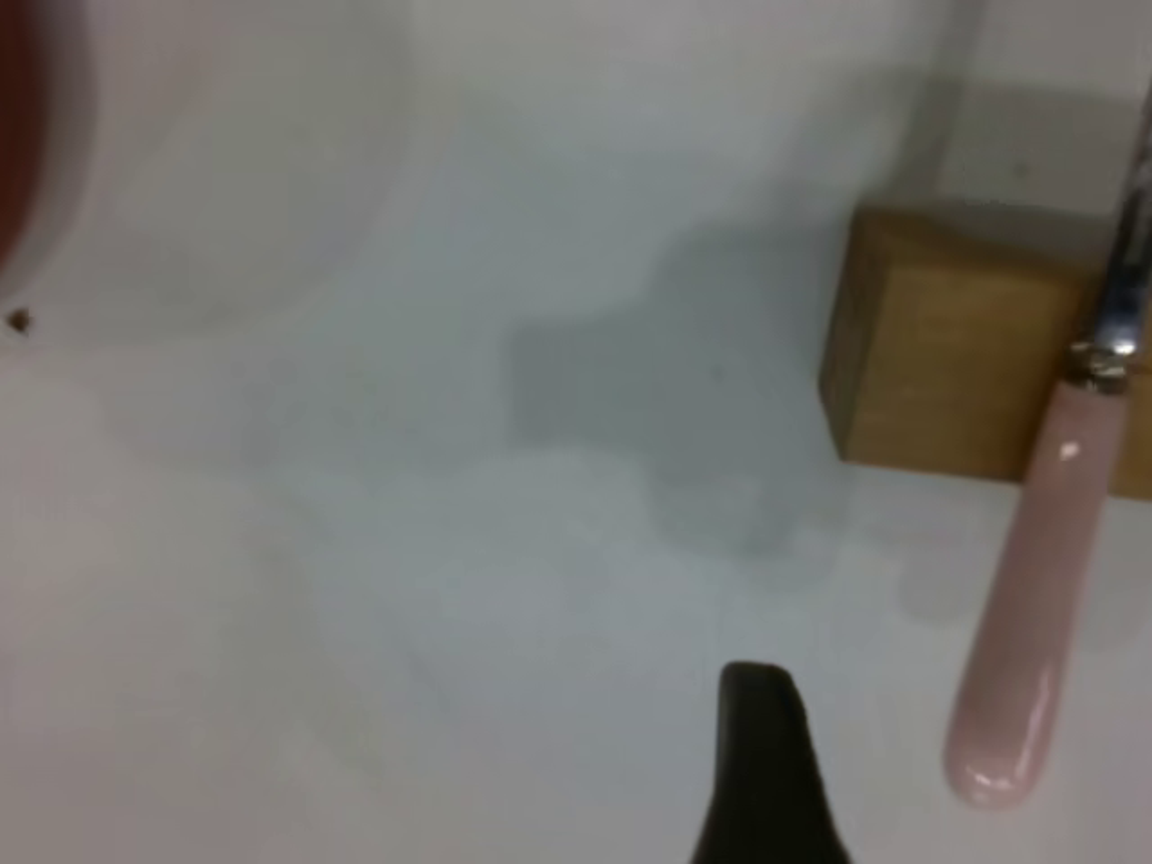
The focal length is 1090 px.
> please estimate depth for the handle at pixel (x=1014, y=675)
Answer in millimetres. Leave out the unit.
139
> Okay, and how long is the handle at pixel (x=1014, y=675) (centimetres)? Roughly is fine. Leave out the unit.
6
